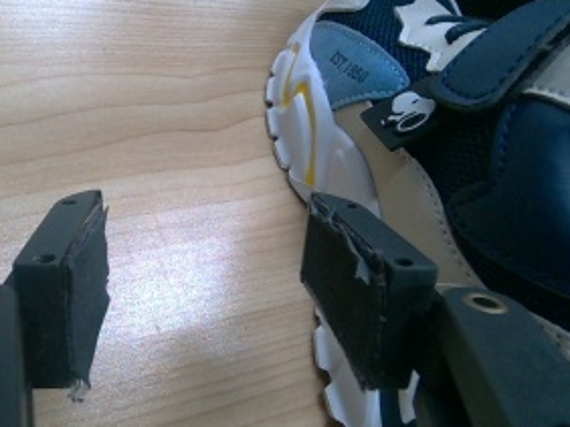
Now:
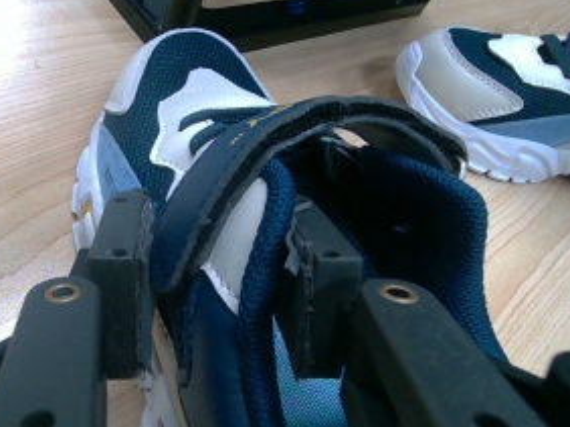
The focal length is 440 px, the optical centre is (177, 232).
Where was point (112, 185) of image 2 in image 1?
[344, 64]
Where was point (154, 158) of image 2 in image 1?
[405, 40]
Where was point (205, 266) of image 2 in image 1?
[530, 89]
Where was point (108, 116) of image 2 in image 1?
[331, 15]
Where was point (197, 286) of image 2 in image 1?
[512, 108]
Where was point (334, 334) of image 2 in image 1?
out of view
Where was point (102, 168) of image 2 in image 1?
[323, 56]
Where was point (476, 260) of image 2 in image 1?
out of view
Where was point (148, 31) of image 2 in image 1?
out of view
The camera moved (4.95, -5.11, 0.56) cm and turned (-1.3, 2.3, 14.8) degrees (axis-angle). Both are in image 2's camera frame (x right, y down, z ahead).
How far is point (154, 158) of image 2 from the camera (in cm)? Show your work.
In image 1: (405, 40)
Lens distortion: small
With the camera's turn undone = (405, 40) rotated by (1.3, -2.3, -14.8) degrees = (329, -18)
Parallax in y = -18 - 158 = -176 px
Pixels from centre = -18 - 232 = -250 px
Depth = (focal length * move down - pixels from centre * move ahead) / parallax = (440 * (-5.11) - (-250) * 0.56) / (-176) = (-2248.4 - (-140)) / (-176) = -2108.4 / (-176) = 12.0 cm
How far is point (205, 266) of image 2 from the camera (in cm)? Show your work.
In image 1: (530, 89)
Lens distortion: small
With the camera's turn undone = (530, 89) rotated by (1.3, -2.3, -14.8) degrees = (457, 0)
Parallax in y = 0 - 266 = -266 px
Pixels from centre = 0 - 232 = -232 px
Depth = (focal length * move down - pixels from centre * move ahead) / parallax = (440 * (-5.11) - (-232) * 0.56) / (-266) = (-2248.4 - (-129.92)) / (-266) = -2118.48 / (-266) = 8.0 cm
